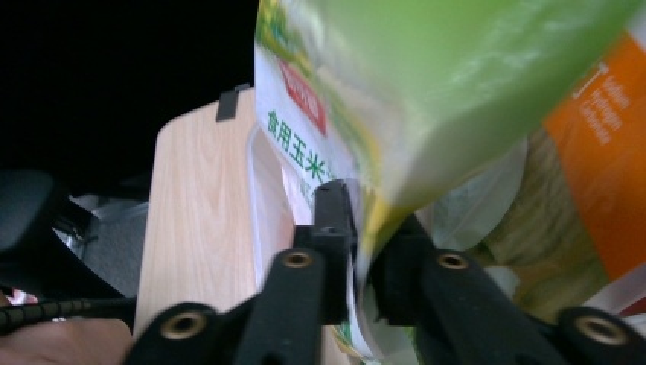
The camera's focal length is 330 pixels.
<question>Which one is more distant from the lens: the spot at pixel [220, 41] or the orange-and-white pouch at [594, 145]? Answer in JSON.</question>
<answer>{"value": "spot at pixel [220, 41]"}</answer>
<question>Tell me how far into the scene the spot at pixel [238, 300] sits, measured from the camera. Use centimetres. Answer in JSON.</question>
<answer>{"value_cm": 23.3}</answer>
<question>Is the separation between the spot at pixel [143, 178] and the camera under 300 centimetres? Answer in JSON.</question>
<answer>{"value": true}</answer>
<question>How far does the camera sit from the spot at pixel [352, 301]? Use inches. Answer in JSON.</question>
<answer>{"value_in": 3.1}</answer>
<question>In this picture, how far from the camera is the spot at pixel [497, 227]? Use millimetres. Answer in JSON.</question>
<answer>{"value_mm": 137}</answer>
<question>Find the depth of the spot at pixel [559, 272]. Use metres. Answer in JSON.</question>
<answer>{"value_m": 0.103}</answer>
